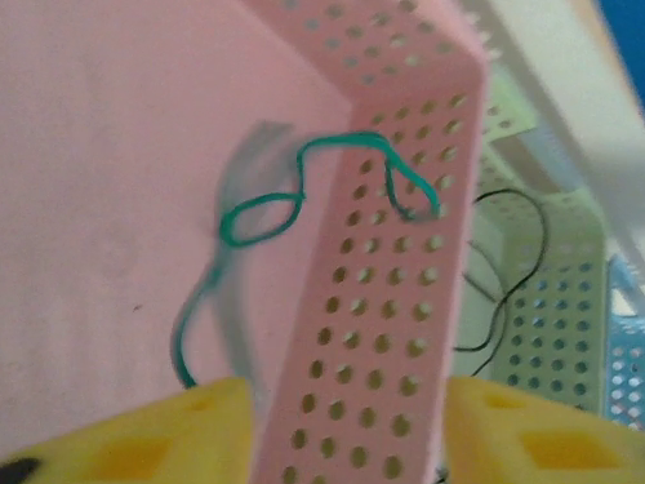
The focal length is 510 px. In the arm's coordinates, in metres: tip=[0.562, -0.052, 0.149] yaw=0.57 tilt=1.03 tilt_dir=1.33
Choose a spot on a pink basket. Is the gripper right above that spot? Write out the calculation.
Pink basket: at (377, 331)
Where the gripper would land: (77, 364)
Error right in the picture ≈ 0.102 m
Error up in the picture ≈ 0.008 m
Picture right, in the arm's axes = (cos(yaw), sin(yaw)) = (cos(0.57), sin(0.57)) = (0.842, 0.540)
Picture up, in the arm's axes = (-sin(yaw), cos(yaw)) = (-0.540, 0.842)
Move = error right × picture right + error up × picture up = 0.102 × (0.842, 0.540) + 0.008 × (-0.540, 0.842) = (0.082, 0.062) m
New position = tip + move = (0.562, -0.052) + (0.082, 0.062) = (0.644, 0.010) m
Distance to move = √(0.082² + 0.062²) = 0.103 m
Lined up (within 0.02 m)? 0.103 ≥ 0.02, so no
